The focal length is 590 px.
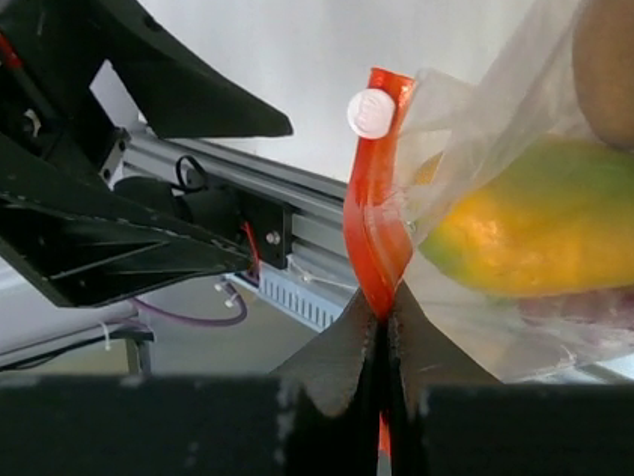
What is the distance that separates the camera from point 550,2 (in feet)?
1.115

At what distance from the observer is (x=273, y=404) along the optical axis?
3.7 centimetres

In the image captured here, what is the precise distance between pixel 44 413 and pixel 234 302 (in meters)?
0.671

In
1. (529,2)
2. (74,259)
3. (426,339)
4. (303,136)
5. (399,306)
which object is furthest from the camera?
(303,136)

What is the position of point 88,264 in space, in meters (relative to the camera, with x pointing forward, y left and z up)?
(0.245, 0.091, -0.010)

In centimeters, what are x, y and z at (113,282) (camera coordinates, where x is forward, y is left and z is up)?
(25.8, 8.6, -1.8)

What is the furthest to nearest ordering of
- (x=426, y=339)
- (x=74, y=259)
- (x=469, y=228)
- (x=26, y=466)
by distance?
(x=74, y=259)
(x=469, y=228)
(x=426, y=339)
(x=26, y=466)

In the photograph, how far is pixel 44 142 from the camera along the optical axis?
25.2 cm

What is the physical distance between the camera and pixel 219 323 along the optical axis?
0.736m

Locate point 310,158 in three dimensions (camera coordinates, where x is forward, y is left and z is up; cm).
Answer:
(54.7, 0.8, 7.5)

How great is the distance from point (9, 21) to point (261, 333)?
48.5cm

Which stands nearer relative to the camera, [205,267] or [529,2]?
[205,267]

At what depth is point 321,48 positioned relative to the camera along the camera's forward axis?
0.505m

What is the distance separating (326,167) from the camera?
1.752ft

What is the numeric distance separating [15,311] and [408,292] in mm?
812

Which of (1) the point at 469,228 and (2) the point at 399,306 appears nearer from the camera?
(2) the point at 399,306

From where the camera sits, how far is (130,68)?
27.7cm

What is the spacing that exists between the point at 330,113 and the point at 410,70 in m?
0.099

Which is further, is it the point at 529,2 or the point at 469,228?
the point at 529,2

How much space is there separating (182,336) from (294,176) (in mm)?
361

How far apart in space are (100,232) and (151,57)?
0.086 m

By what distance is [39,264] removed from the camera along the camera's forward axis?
0.234 m

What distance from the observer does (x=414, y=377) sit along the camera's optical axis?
3.27 inches
